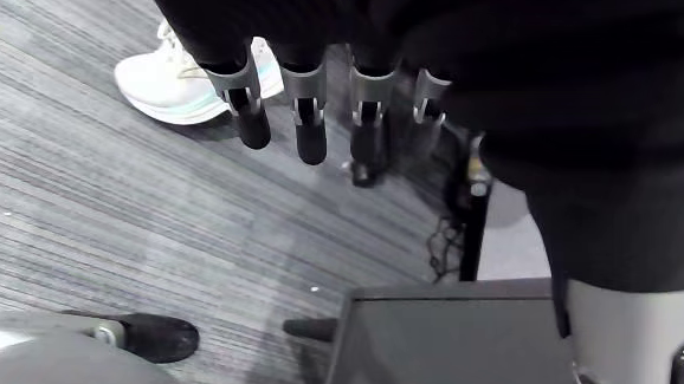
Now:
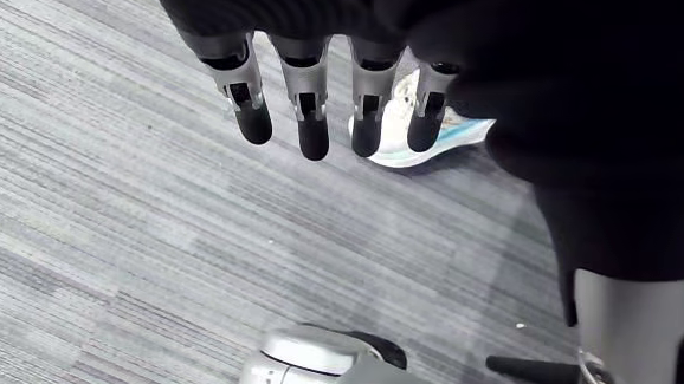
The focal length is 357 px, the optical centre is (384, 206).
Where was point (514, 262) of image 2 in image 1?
[310, 232]
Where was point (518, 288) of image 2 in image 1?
[318, 255]
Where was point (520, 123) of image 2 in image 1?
on the gripper
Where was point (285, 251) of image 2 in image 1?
[32, 225]
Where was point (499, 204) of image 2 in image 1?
[298, 177]
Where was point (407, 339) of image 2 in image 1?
[201, 315]
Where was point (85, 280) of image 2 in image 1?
out of view
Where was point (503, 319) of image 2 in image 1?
[300, 285]
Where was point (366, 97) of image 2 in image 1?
moved
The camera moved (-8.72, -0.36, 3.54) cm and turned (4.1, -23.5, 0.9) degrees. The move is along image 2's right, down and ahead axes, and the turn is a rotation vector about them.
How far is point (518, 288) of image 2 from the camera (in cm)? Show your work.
In image 1: (318, 255)
Lens distortion: small
With the camera's turn undone = (318, 255) rotated by (-4.1, 23.5, -0.9) degrees = (468, 282)
Disparity in x = 468 - 518 = -50 px
Pixels from centre = 468 - 384 = 84 px
Depth = (focal length * move right - pixels from centre * move ahead) / disparity = (357 * (-8.72) - 84 * 3.54) / (-50) = (-3113.04 - 297.36) / (-50) = -3410.4 / (-50) = 68.2 cm
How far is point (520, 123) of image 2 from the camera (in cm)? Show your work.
In image 1: it moves with the camera, so can't triangulate
Depth ≈ 6.0 cm
